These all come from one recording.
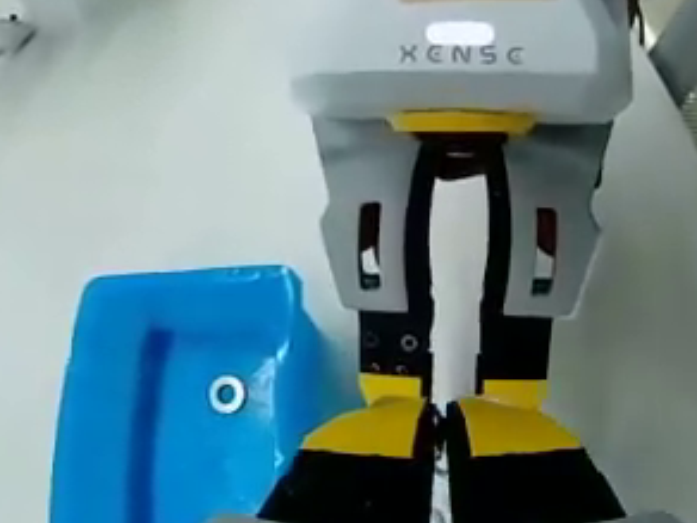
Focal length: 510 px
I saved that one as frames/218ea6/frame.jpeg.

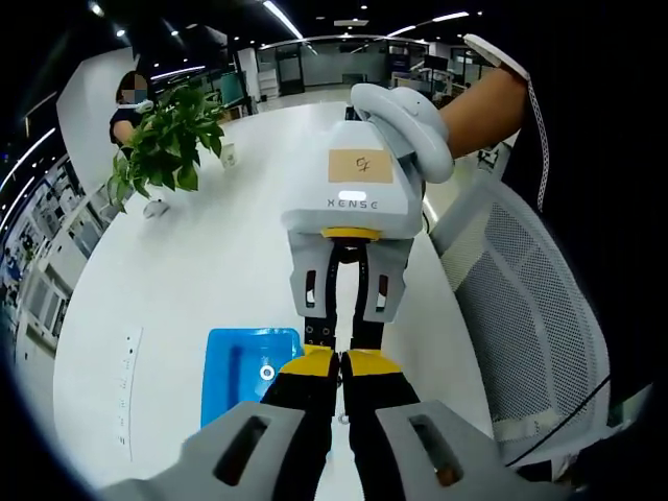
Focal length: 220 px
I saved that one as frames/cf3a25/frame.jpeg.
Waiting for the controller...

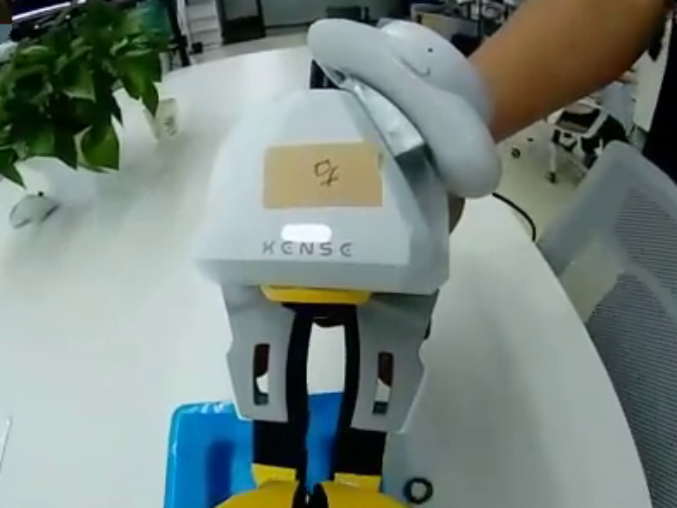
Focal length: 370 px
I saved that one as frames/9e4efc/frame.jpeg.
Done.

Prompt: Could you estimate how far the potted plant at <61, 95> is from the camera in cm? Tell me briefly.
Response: About 33.3 centimetres from the camera.

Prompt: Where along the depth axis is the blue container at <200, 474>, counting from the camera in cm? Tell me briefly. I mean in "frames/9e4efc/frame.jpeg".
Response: Somewhere near 18.8 centimetres.

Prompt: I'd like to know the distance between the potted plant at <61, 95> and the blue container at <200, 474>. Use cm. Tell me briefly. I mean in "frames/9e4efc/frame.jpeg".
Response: Roughly 46.5 centimetres in a straight line.

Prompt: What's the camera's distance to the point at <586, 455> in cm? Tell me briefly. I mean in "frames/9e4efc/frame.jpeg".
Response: Estimated at 19.8 centimetres.

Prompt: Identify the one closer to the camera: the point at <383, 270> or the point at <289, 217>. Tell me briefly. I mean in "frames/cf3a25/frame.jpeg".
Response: Closer: the point at <289, 217>

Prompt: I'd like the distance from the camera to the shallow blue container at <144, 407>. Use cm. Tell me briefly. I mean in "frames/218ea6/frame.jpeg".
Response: Depth: 25.3 centimetres.

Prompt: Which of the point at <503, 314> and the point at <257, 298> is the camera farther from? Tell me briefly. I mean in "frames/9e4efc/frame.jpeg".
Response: Probably the point at <503, 314>.

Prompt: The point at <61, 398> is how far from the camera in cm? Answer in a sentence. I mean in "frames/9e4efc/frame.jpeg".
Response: That's 24.0 centimetres.

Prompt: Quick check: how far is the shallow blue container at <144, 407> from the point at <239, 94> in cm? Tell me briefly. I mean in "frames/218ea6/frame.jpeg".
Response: Around 23.8 centimetres, point to point.

